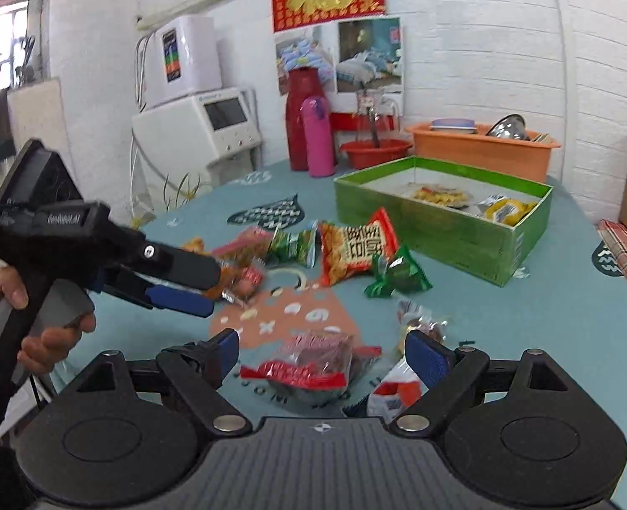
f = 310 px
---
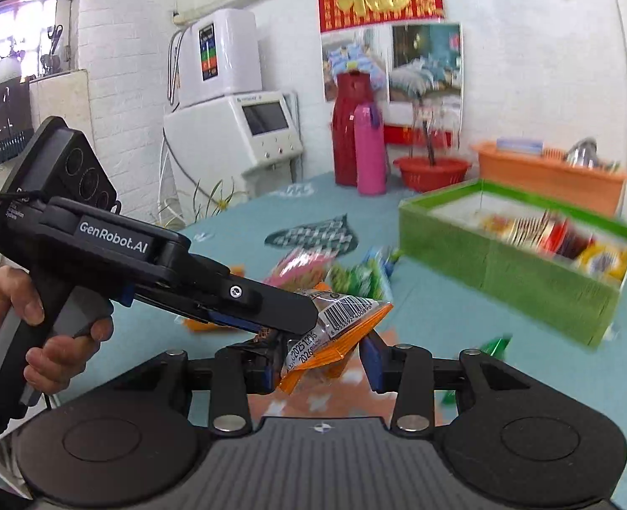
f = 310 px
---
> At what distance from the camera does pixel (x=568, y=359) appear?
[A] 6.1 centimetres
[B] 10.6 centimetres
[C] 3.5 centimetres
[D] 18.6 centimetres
[D] 18.6 centimetres
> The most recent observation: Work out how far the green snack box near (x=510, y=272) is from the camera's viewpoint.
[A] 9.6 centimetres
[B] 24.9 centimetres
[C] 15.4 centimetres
[B] 24.9 centimetres
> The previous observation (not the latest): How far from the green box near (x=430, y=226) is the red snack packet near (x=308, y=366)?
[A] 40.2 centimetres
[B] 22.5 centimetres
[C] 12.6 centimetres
[B] 22.5 centimetres
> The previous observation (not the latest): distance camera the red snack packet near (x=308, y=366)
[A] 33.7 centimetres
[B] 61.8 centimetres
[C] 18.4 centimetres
[C] 18.4 centimetres
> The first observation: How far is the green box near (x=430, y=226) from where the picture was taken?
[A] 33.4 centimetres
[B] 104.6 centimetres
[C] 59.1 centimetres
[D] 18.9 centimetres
[A] 33.4 centimetres
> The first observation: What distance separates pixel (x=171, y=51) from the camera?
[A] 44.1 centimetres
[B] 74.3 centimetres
[B] 74.3 centimetres
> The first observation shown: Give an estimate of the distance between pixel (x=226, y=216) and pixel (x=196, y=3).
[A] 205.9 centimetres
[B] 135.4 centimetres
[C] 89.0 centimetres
[C] 89.0 centimetres
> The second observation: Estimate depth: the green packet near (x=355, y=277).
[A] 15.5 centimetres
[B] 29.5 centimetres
[B] 29.5 centimetres
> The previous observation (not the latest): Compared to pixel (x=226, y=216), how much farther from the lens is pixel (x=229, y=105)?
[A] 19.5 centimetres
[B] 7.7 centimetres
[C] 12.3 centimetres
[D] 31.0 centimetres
[D] 31.0 centimetres
